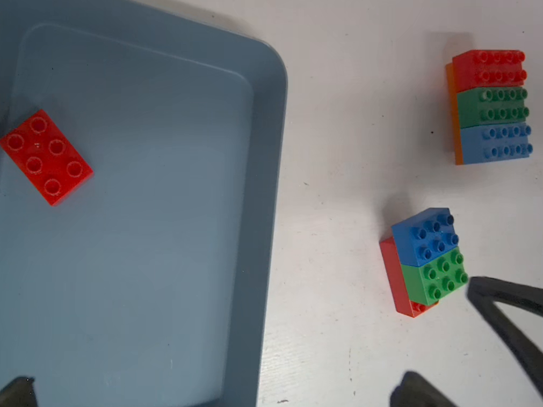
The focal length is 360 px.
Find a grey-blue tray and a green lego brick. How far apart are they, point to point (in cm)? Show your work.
Grey-blue tray: pixel (107, 293), depth ≈ 25.0 cm
Green lego brick: pixel (433, 280), depth ≈ 29.7 cm
Gap in the image plane ≈ 25.3 cm
Depth gap = 29.7 - 25.0 = 4.7 cm
Total distance = √(gap in the image plane² + depth gap²) = √(25.3² + 4.7²) = 25.7 cm
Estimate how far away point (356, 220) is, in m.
0.320
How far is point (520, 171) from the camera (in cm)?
39.3
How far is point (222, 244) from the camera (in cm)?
27.8
